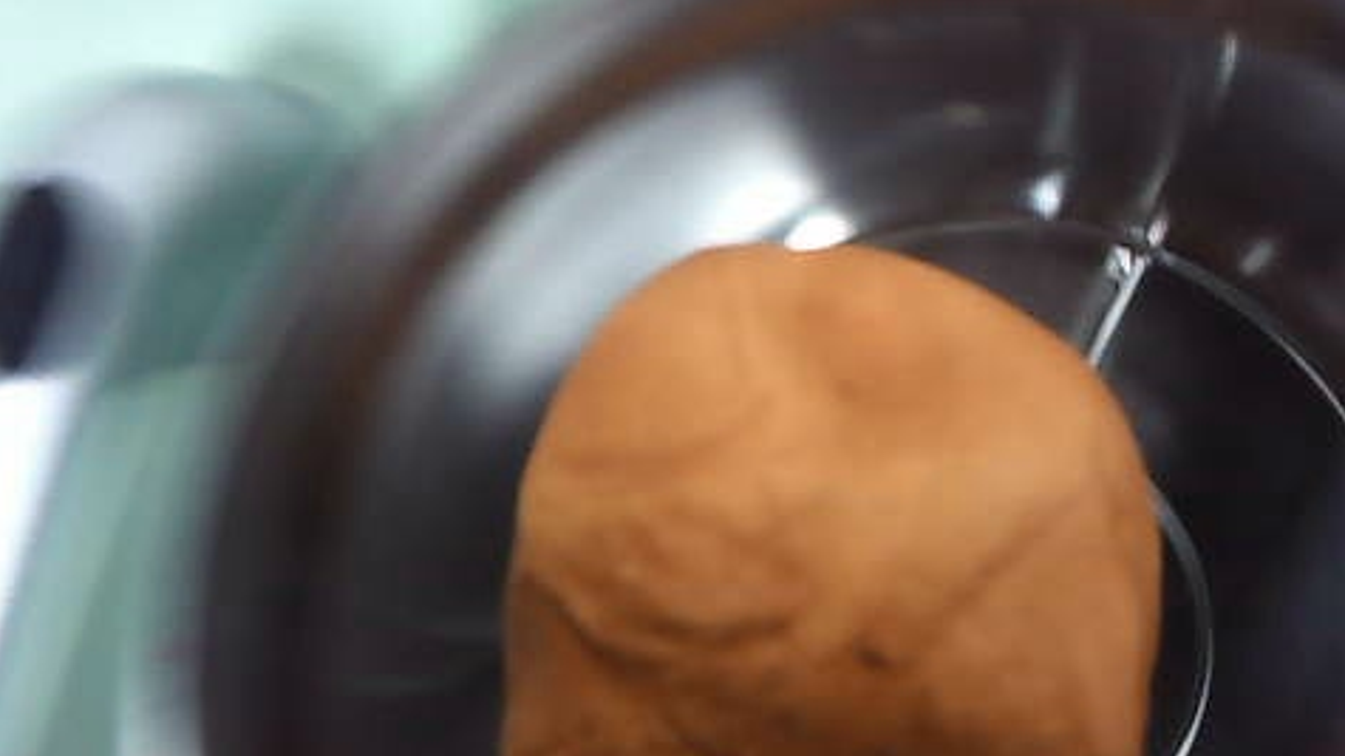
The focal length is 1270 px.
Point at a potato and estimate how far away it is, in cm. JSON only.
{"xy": [833, 570], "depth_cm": 8.2}
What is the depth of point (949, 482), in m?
0.09
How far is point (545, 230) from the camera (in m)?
0.16
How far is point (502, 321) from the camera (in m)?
0.16
